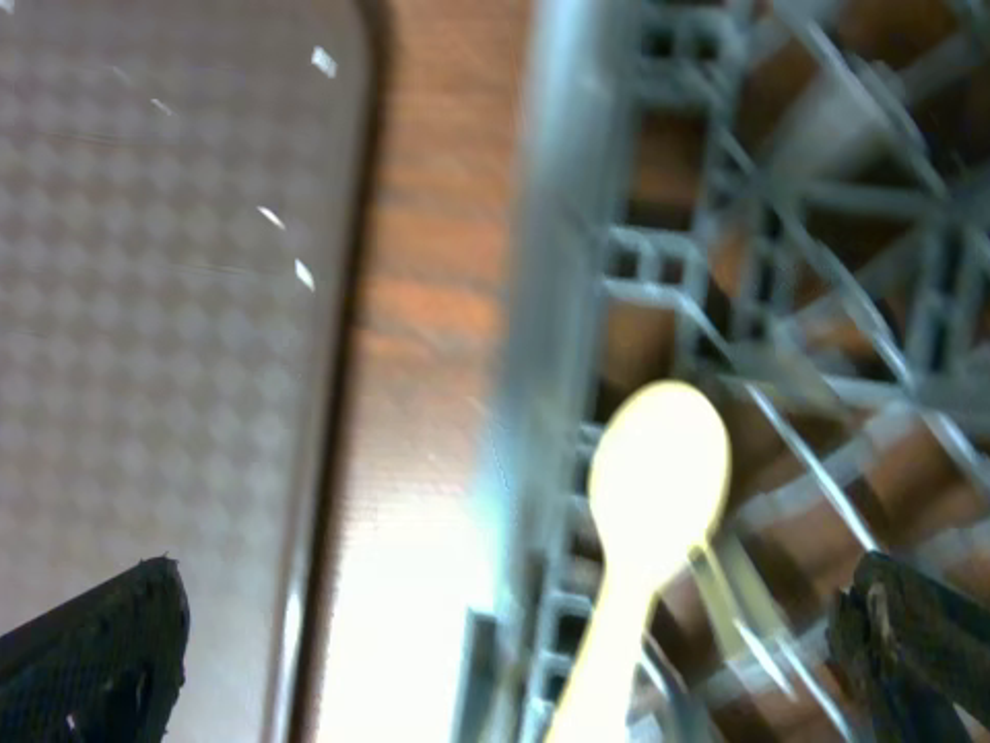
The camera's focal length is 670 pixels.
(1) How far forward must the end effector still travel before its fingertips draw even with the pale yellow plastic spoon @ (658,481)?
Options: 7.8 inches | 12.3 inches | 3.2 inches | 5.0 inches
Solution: 3.2 inches
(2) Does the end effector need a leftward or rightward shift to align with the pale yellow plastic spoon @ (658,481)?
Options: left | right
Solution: right
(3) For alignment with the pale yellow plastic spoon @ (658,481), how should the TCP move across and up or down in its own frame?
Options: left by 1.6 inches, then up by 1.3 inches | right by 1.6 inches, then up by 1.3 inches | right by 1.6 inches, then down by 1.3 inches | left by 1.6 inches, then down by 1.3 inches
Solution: right by 1.6 inches, then down by 1.3 inches
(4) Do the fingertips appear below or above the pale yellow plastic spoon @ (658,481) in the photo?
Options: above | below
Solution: below
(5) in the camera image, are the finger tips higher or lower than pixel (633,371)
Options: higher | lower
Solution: lower
